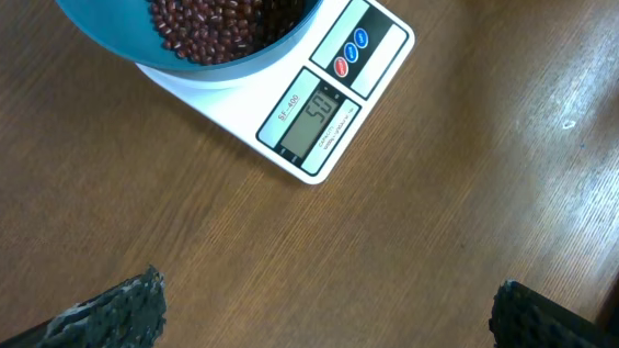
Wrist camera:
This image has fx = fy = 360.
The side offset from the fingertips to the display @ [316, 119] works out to 1.4 cm left.
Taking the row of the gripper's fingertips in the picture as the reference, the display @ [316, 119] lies above it.
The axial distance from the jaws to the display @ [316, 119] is 19.6 cm.
